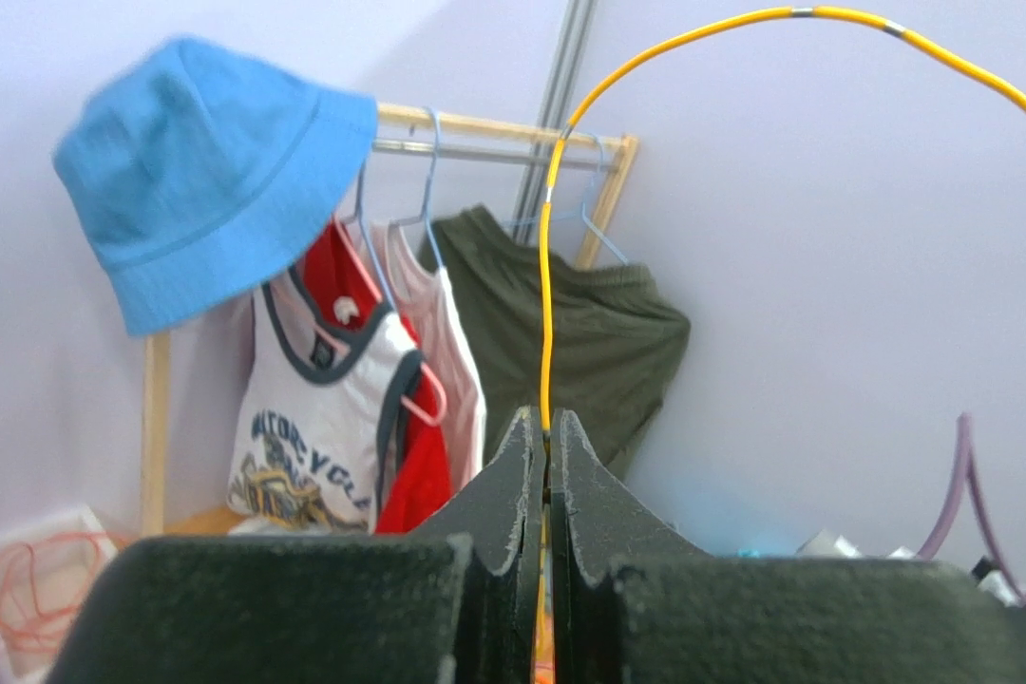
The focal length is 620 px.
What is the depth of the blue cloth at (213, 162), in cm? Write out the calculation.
Physical size ≈ 22.8 cm
Opposite edges: (82, 227), (354, 94)
Size in the image = √((354 − 82)² + (227 − 94)²) = 303 px
Depth = focal length × physical size / size in the image = 620 × 22.8 / 303 = 46.7 cm
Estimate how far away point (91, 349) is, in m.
0.633
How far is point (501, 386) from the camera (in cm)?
95.3
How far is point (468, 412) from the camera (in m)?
0.543
